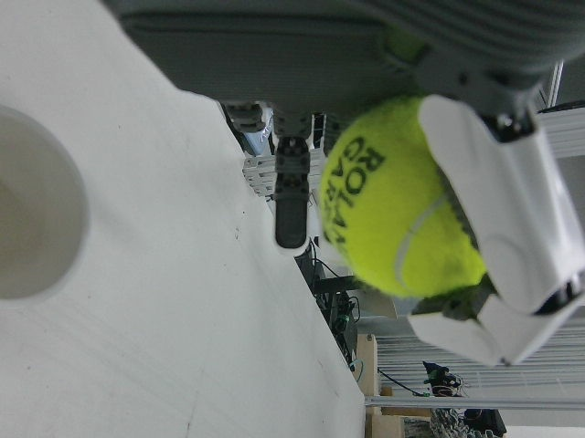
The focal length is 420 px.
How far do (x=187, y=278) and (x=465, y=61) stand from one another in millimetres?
470

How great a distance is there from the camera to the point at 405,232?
0.354 ft

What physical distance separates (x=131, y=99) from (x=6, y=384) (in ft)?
0.915

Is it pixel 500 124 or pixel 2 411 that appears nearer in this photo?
pixel 500 124

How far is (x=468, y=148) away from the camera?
8.2 centimetres

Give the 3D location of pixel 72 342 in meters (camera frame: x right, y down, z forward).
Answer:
(-0.174, 0.099, 0.332)

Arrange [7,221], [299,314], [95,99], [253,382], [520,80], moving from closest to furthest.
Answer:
[520,80], [7,221], [95,99], [253,382], [299,314]

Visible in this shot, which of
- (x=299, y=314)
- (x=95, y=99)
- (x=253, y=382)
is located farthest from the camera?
(x=299, y=314)

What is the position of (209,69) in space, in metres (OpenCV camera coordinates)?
(-0.018, -0.031, 0.090)

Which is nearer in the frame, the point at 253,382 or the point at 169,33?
the point at 169,33

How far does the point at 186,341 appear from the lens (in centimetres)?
48.4

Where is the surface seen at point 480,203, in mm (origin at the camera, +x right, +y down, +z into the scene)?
(38, -3, 86)

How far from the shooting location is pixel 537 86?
0.072m

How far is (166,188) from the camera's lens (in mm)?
477

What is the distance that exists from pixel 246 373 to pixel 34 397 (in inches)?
14.47

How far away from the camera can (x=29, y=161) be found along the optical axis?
0.243m

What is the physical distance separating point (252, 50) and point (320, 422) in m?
1.036

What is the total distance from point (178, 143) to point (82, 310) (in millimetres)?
236

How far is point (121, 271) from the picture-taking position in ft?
1.285

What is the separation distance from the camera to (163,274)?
454 millimetres

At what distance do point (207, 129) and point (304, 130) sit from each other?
43.0 cm

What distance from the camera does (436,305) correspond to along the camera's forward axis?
0.120 m
